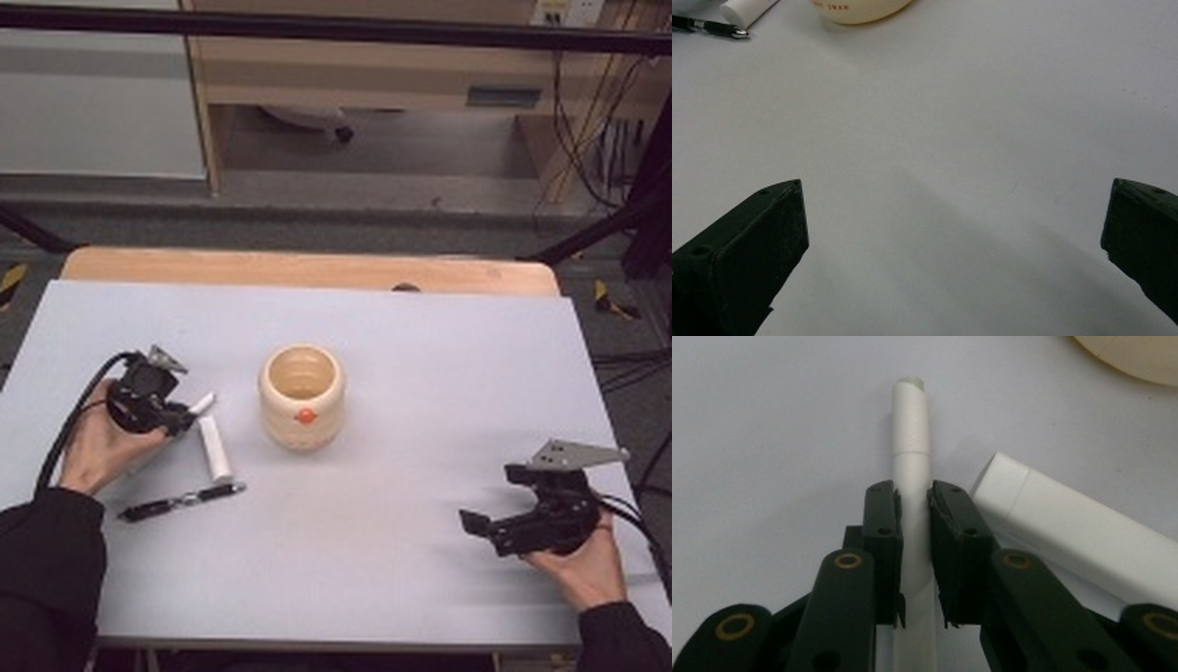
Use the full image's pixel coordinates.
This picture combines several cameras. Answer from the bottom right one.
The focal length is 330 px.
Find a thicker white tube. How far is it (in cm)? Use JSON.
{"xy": [1087, 536], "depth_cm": 9.5}
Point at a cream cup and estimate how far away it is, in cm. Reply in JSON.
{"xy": [1142, 347], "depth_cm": 11.1}
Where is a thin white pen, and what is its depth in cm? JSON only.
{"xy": [910, 452], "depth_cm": 9.9}
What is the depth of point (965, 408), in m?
0.129
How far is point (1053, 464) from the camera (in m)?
0.123
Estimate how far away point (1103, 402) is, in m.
0.129
